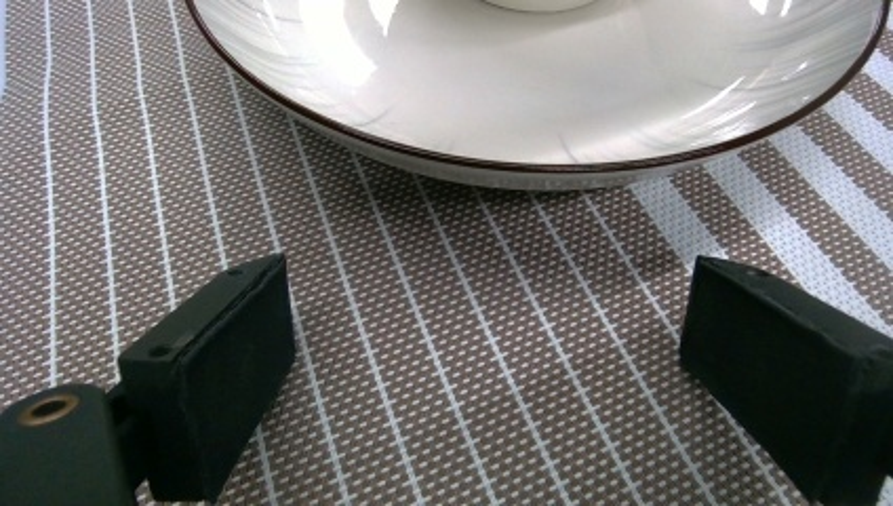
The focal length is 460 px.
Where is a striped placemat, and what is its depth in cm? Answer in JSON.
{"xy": [443, 348], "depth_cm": 9.9}
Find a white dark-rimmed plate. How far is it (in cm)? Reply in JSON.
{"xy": [548, 117], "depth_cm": 12.1}
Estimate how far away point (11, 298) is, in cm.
10.3
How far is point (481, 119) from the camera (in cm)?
12.0
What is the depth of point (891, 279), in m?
0.107
